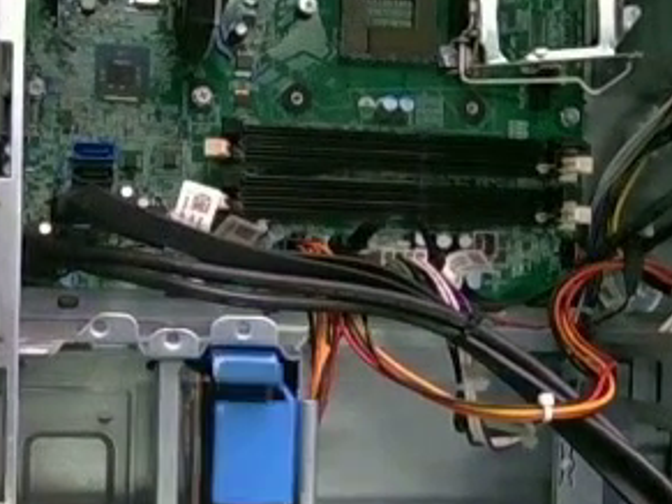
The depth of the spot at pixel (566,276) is 0.377 metres.
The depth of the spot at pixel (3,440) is 0.202 metres.
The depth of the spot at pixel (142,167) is 0.363 metres.
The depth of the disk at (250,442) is 0.227 metres.
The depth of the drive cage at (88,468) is 0.362 metres.
